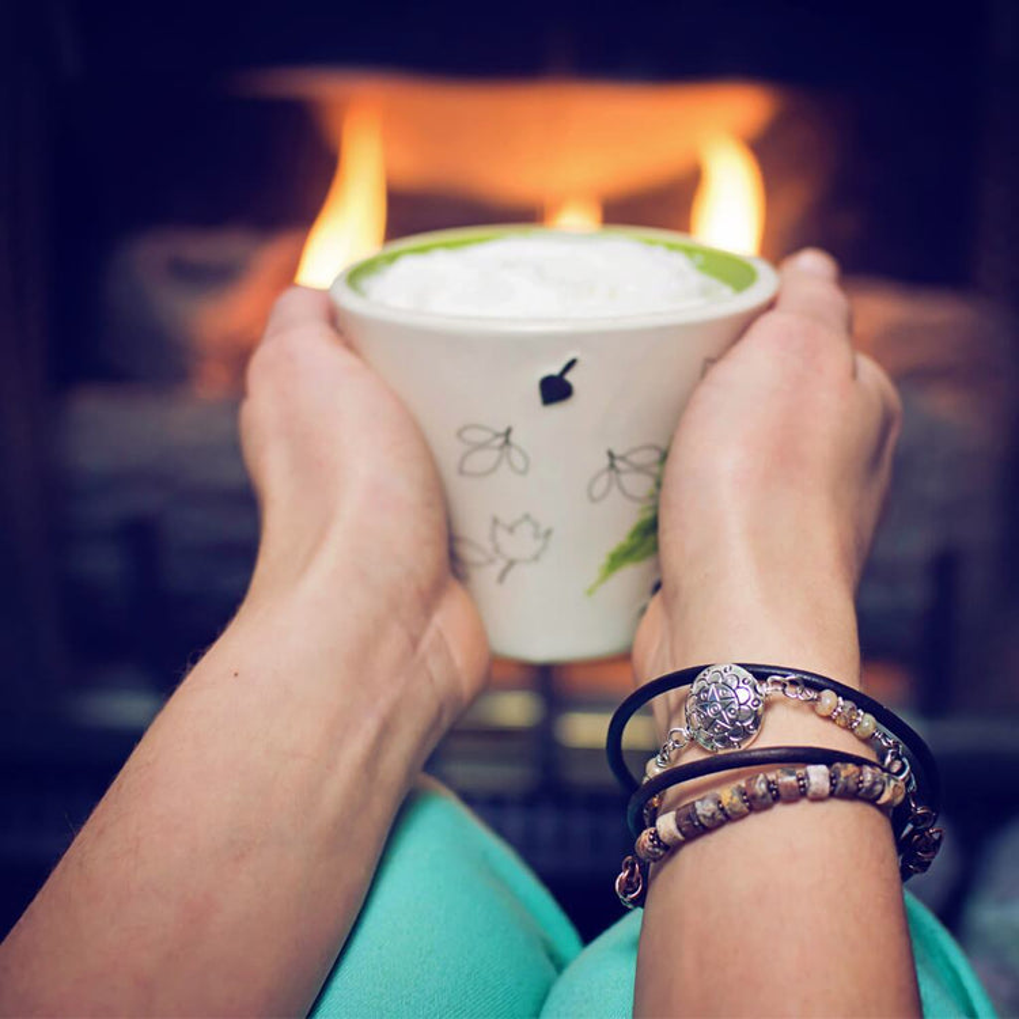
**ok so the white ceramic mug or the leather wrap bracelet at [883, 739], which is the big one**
The white ceramic mug.

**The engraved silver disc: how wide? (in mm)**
19 millimetres.

